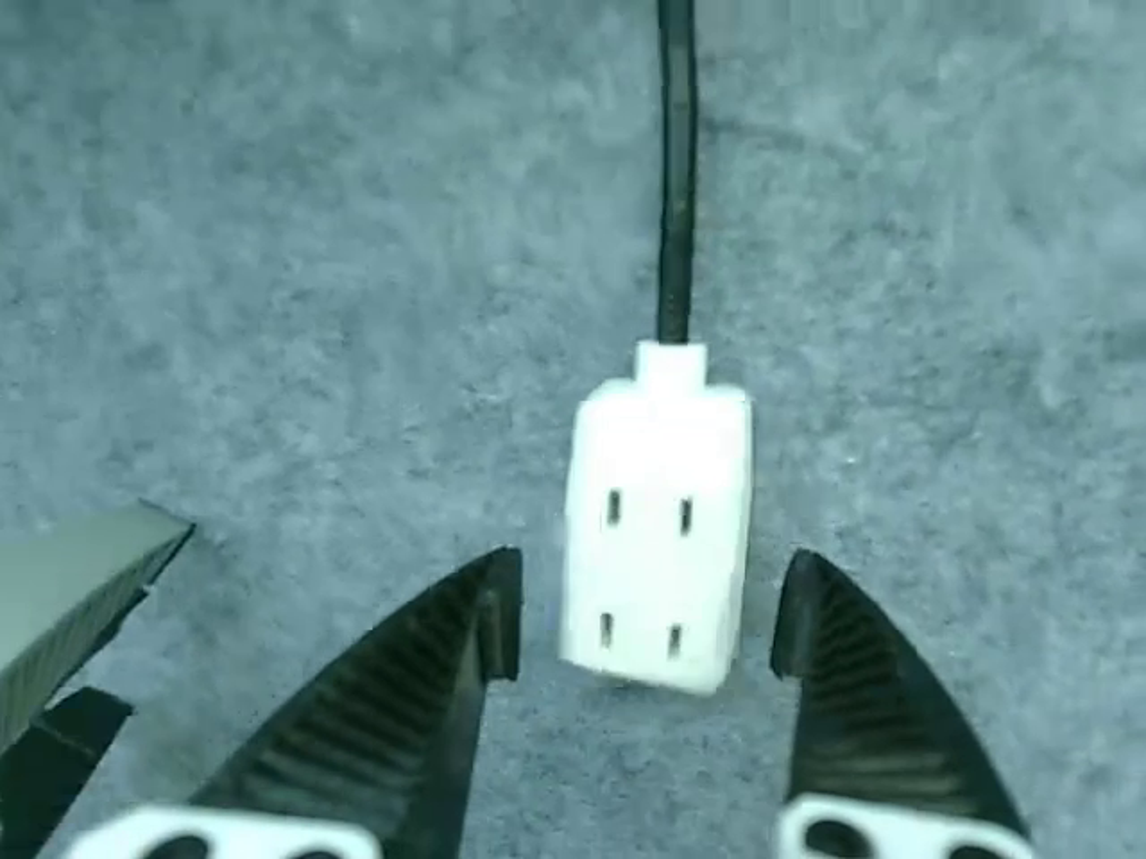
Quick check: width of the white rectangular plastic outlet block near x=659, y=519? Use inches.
about 1.2in
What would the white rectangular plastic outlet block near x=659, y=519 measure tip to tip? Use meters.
about 0.058m
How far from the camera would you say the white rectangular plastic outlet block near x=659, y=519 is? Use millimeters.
about 132mm
